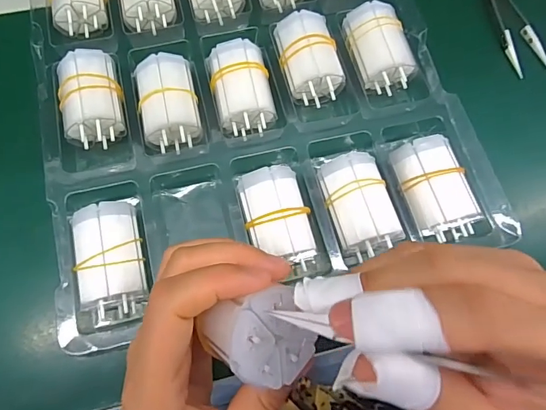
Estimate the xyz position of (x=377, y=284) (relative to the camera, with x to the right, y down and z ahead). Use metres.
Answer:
(0.034, 0.025, 0.150)

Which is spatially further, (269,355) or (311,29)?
(311,29)

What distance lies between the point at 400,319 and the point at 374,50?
0.219 meters

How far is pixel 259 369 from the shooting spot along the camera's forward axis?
0.169 metres

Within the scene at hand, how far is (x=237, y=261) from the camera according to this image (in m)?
0.187

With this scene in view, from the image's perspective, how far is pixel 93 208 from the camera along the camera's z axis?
0.788 feet

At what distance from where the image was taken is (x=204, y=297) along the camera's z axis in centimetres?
16.4

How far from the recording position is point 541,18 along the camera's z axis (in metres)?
0.382

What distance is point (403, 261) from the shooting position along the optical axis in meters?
0.152

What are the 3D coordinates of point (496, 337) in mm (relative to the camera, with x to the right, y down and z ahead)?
(60, 35, 127)

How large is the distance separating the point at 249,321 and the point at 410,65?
0.225m

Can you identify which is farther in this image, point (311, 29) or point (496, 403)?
point (311, 29)

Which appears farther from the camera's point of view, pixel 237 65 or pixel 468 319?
pixel 237 65

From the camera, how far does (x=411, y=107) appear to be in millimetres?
324

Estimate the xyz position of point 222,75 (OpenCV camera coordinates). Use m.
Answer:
(-0.035, -0.088, 0.275)

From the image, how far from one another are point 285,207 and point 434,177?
0.316 ft

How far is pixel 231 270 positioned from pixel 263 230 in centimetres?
8.8

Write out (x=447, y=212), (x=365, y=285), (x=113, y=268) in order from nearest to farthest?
(x=365, y=285), (x=113, y=268), (x=447, y=212)

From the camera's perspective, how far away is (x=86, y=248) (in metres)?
0.239

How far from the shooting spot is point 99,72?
0.863 feet

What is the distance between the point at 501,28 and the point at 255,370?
0.334 meters

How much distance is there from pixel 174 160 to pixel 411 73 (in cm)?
18.3

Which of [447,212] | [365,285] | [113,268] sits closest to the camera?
[365,285]
